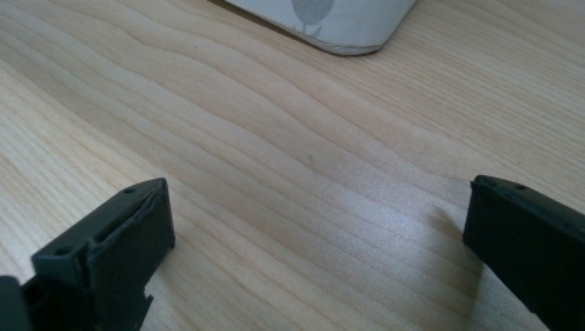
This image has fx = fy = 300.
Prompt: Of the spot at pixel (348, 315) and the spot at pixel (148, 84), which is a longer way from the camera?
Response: The spot at pixel (148, 84)

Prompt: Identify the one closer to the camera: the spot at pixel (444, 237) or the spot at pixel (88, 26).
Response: The spot at pixel (444, 237)

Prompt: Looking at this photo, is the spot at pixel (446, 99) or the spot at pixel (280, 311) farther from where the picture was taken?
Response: The spot at pixel (446, 99)

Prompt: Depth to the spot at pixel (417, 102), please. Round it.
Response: Around 12 cm

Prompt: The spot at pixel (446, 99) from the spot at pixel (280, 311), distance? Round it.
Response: Around 10 cm

